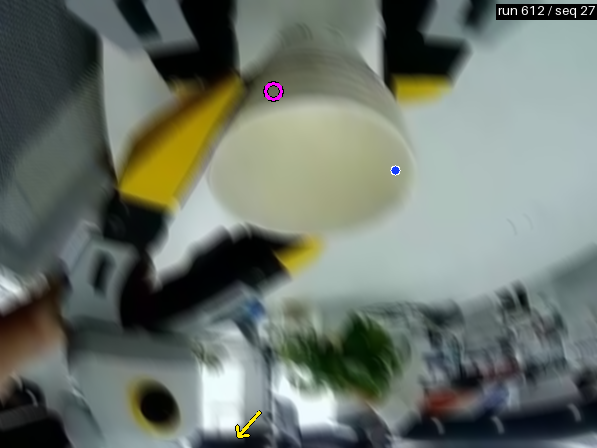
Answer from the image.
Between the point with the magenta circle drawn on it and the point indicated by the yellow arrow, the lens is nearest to the point with the magenta circle drawn on it.
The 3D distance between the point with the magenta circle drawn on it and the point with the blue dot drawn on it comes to 48 millimetres.
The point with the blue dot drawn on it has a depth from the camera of 88 millimetres.
